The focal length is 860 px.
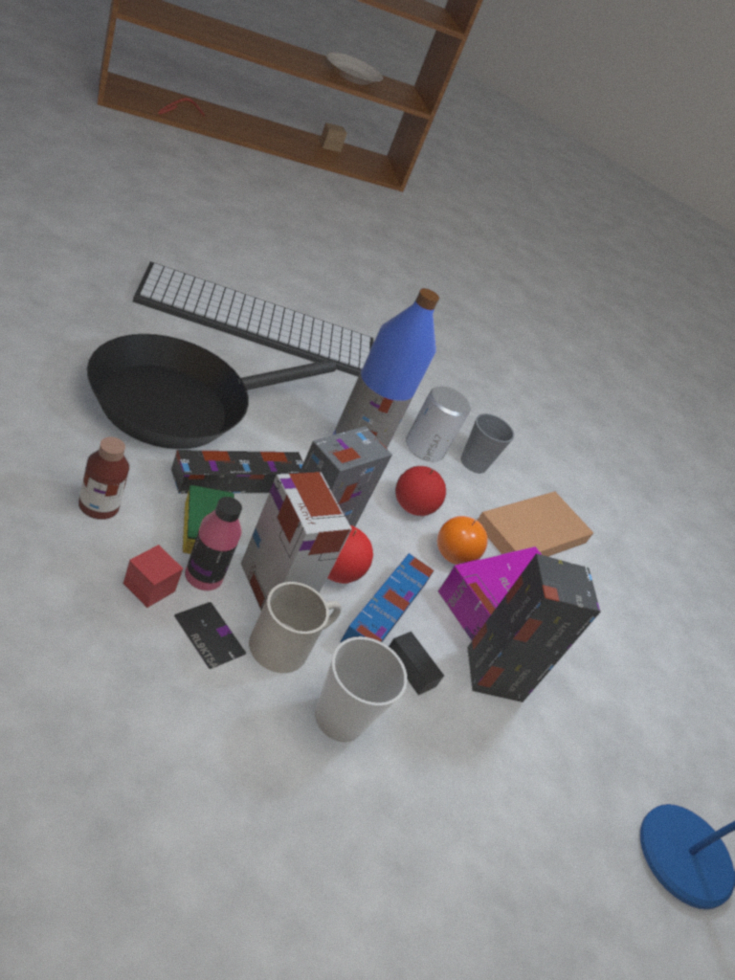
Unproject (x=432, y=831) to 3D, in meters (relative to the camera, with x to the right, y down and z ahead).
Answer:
(0.072, 0.381, 0.962)

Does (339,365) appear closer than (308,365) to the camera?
No

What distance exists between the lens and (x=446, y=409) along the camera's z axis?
1384mm

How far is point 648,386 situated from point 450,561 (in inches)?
36.76

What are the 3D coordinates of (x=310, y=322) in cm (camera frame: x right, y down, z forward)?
(-10.6, -31.3, 160.6)

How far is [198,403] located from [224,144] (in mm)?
1010

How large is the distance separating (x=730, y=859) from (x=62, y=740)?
0.81 metres

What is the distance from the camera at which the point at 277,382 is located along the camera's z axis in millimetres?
1382

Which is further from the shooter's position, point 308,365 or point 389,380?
point 308,365

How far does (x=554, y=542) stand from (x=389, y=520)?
0.905 feet

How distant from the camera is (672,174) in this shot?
10.344 ft

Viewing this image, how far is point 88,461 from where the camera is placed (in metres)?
1.06

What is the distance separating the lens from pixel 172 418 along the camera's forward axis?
1.29 metres

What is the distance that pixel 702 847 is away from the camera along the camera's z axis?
3.384ft

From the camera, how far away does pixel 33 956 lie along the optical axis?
0.74 metres

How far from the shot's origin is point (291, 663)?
103.0 cm

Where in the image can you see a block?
[152,575]

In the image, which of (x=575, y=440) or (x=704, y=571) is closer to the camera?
(x=704, y=571)
